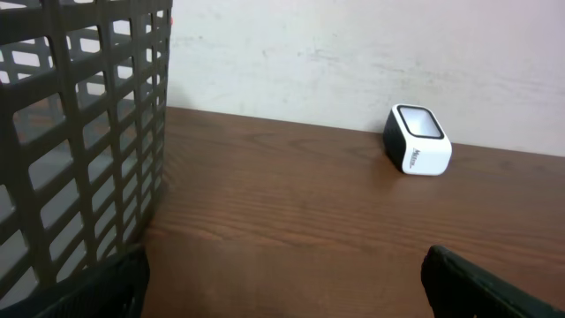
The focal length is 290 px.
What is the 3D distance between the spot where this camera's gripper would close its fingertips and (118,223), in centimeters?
19.2

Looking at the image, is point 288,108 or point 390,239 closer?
point 390,239

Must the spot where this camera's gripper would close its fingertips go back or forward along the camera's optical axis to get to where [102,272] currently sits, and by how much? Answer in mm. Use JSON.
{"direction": "back", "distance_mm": 23}

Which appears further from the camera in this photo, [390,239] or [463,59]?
[463,59]

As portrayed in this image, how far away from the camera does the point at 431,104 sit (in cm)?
62.8

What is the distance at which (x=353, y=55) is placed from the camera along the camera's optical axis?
571 millimetres

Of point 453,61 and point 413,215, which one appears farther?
point 453,61

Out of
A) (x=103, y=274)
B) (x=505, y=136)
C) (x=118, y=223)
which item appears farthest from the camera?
(x=505, y=136)

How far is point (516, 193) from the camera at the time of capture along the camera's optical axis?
1.646 feet

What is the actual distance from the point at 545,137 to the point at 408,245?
58.9 cm

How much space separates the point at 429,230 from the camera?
38.6 centimetres

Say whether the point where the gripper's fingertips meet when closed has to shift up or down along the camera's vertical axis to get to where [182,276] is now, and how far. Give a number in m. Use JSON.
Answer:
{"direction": "down", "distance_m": 0.079}

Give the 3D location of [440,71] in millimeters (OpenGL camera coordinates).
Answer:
(323, 182, -590)

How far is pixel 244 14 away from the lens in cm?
53.1

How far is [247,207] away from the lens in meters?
0.374

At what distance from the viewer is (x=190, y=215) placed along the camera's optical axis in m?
0.346

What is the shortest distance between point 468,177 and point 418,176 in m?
0.106

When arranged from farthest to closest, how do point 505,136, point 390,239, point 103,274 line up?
point 505,136 → point 390,239 → point 103,274

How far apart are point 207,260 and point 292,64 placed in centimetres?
42.2

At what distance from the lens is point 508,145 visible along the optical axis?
684 mm

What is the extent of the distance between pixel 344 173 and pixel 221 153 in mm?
209

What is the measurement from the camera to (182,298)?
0.841ft

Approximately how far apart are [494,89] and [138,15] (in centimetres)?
69.6

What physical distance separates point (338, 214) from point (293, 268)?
115 millimetres

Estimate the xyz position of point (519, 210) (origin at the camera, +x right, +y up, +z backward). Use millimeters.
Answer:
(379, -82, -456)

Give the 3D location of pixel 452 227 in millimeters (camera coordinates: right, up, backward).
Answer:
(235, -95, -398)

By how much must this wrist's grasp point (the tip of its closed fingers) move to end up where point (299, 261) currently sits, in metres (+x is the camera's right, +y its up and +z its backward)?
(0.018, -0.077, -0.216)
